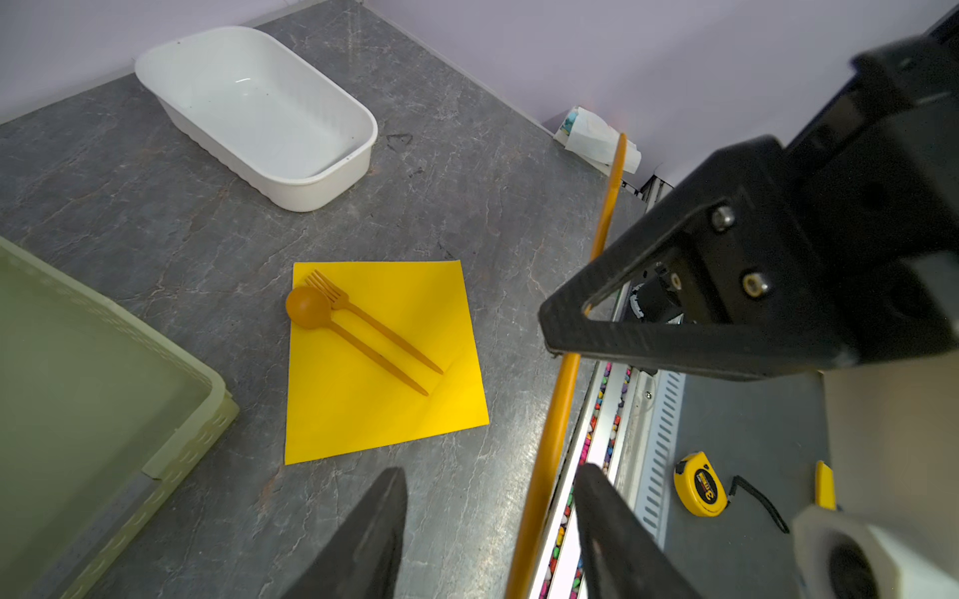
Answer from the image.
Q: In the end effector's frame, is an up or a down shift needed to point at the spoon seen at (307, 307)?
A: For pointing at the spoon seen at (307, 307), the required vertical shift in the tool frame is down.
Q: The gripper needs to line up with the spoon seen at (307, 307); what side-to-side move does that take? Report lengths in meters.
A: Just about 0.183 m to the left.
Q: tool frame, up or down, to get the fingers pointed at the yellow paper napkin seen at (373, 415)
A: In gripper coordinates, the vertical direction toward the yellow paper napkin seen at (373, 415) is down.
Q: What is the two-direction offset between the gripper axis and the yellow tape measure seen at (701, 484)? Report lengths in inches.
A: Move the gripper 10.0 in to the right and 10.8 in down.
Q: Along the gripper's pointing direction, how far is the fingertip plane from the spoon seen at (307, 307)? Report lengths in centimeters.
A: Something like 25.2 cm.
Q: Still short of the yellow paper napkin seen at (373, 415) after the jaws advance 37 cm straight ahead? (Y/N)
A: N.
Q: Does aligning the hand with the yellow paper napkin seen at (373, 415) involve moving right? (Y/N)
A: N.
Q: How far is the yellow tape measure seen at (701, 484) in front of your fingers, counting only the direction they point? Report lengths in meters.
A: 0.195 m forward.
